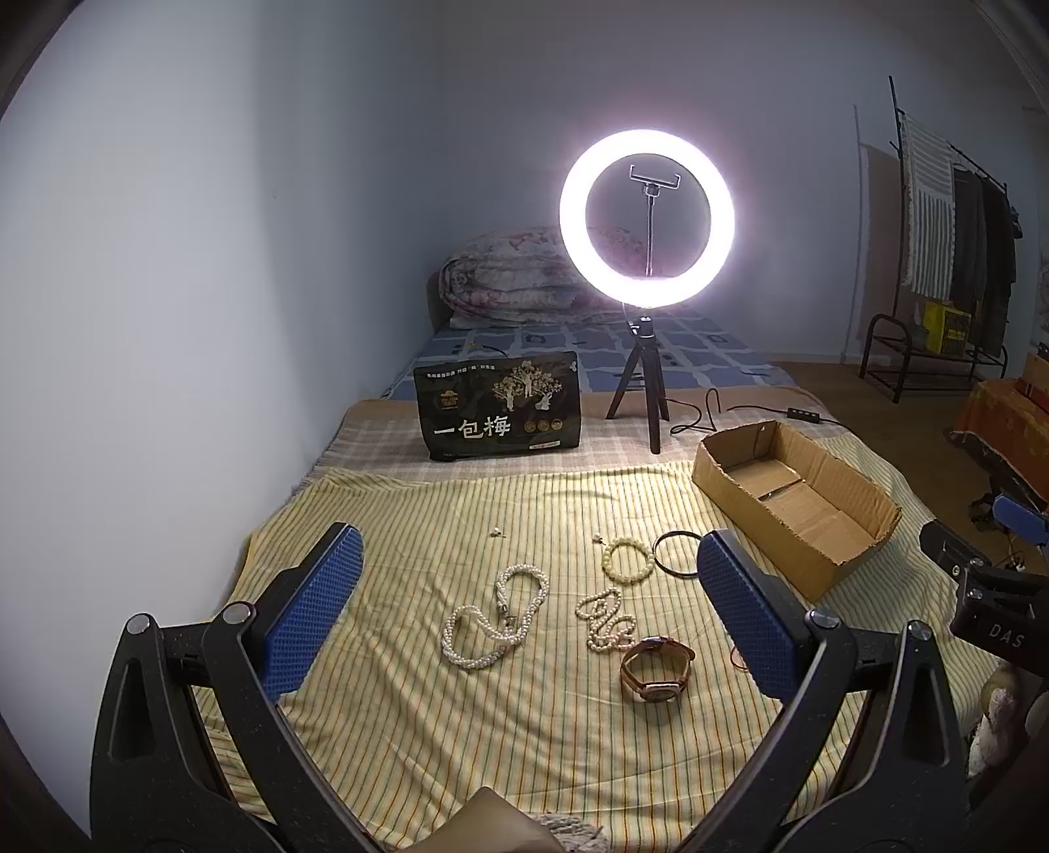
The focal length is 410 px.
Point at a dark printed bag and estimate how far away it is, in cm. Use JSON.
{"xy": [486, 407], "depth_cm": 58.5}
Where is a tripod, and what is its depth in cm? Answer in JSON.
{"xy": [646, 348], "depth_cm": 59.1}
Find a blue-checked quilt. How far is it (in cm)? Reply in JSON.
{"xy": [701, 353], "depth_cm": 105.0}
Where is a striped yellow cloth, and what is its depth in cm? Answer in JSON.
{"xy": [406, 733], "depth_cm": 23.8}
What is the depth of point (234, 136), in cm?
32.9
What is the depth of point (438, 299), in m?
1.410
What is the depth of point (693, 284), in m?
0.540
